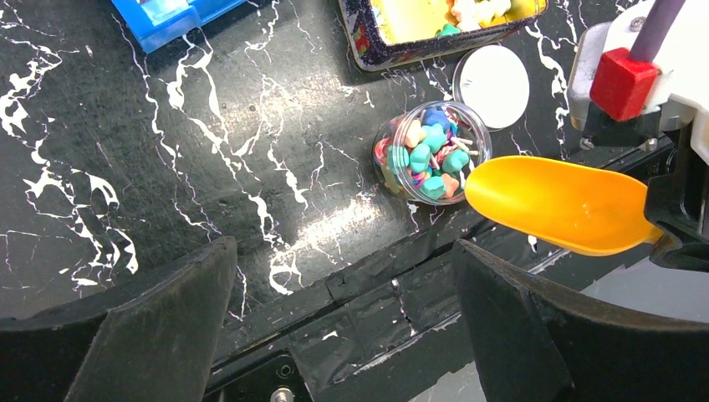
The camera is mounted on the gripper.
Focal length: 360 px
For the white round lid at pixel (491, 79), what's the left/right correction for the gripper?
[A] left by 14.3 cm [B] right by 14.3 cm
[B] right by 14.3 cm
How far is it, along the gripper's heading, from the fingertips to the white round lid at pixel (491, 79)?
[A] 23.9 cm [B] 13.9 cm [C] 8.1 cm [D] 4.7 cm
[A] 23.9 cm
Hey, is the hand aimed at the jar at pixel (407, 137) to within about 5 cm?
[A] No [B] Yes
[A] No
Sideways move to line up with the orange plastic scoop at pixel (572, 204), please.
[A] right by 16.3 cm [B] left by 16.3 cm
[A] right by 16.3 cm
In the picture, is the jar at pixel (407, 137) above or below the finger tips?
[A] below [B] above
[B] above
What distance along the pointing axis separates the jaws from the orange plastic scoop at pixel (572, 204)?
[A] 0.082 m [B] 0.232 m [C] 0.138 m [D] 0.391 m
[A] 0.082 m
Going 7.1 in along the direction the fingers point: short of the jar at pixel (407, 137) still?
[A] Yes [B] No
[B] No
